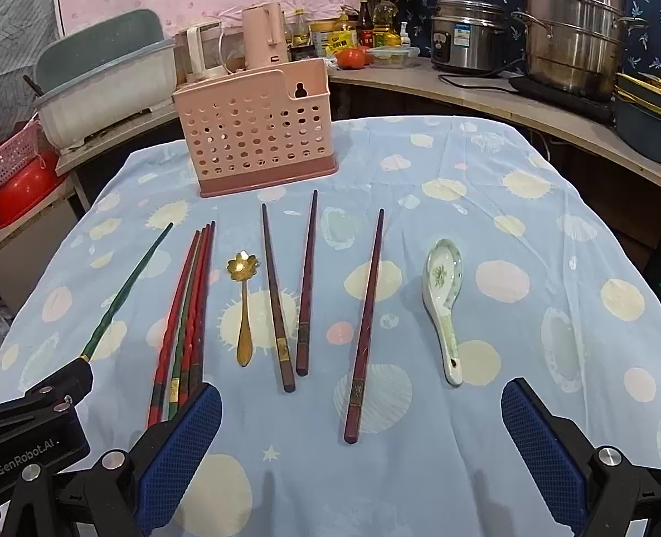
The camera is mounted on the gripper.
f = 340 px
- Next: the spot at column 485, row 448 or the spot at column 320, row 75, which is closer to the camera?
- the spot at column 485, row 448
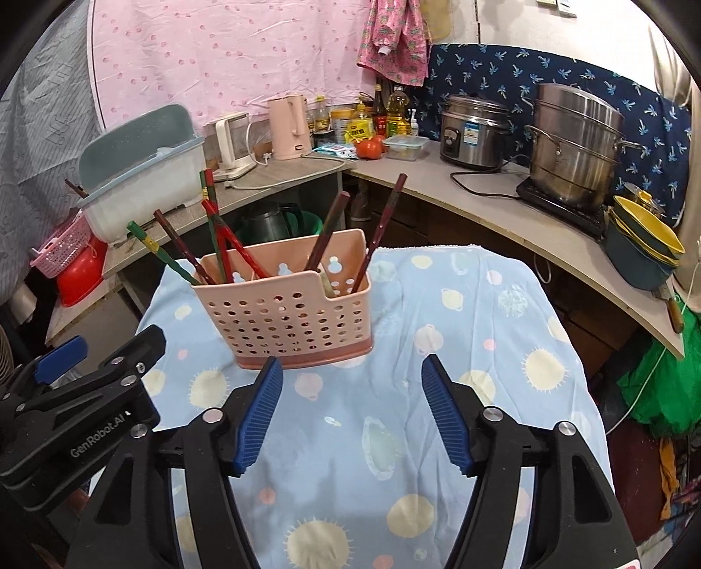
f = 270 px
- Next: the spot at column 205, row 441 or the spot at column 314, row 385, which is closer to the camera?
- the spot at column 205, row 441
